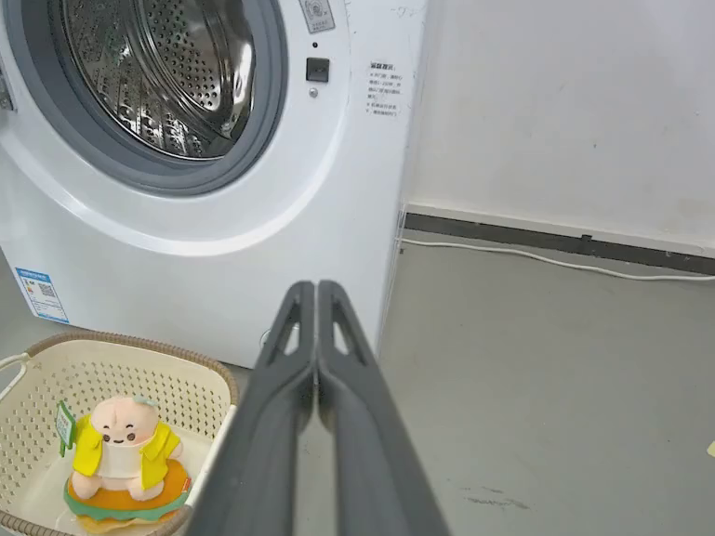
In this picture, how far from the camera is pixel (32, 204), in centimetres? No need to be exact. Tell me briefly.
The range from the camera to pixel (32, 204) is 58 cm.
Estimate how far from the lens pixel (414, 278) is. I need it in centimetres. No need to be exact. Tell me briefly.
The depth of pixel (414, 278) is 96 cm.
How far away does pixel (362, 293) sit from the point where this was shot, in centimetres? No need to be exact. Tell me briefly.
From where the picture was taken, pixel (362, 293) is about 55 cm away.
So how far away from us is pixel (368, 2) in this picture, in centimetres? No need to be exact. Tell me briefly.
The distance between the lens and pixel (368, 2) is 38 cm.
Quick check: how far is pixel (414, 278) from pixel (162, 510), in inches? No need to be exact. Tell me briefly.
Between pixel (414, 278) and pixel (162, 510), the distance is 25 in.
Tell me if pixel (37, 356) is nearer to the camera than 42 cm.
No
